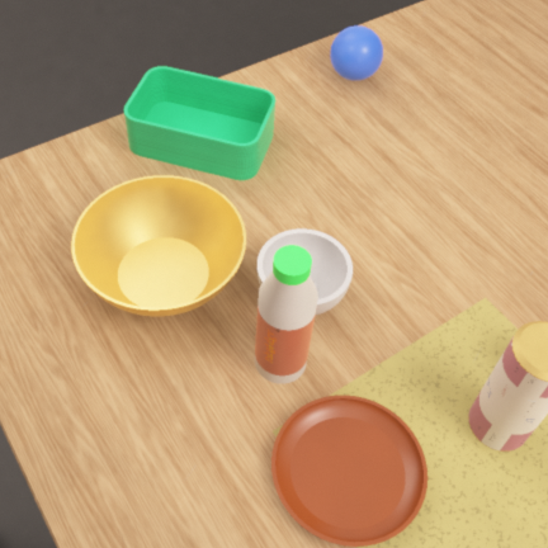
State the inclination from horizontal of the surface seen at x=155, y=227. roughly 48°
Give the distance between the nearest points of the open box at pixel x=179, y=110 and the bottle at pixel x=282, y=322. roughly 21 centimetres
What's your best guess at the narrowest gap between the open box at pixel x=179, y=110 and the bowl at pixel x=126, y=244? roughly 7 centimetres
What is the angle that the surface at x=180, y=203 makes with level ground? roughly 58°
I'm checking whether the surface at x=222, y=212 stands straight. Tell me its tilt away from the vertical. roughly 23°
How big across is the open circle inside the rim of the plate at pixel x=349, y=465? roughly 12 centimetres
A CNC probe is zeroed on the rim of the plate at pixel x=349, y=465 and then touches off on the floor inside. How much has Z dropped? roughly 1 centimetre
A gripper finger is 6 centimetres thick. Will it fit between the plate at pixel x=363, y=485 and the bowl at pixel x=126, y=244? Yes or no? yes
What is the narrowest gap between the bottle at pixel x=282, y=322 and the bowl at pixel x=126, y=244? roughly 5 centimetres
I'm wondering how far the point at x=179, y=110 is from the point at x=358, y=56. roughly 23 centimetres
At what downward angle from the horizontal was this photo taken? roughly 53°
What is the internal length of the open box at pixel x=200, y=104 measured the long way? roughly 15 centimetres
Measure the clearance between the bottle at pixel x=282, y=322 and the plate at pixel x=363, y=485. roughly 3 centimetres
